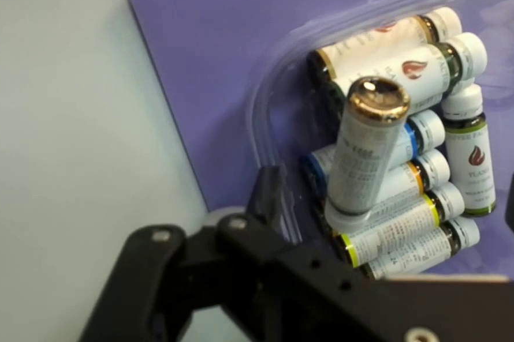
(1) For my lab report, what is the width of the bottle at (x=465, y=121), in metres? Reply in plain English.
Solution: 0.024 meters
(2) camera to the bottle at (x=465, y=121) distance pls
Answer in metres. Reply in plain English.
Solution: It's roughly 0.234 meters from the lens.
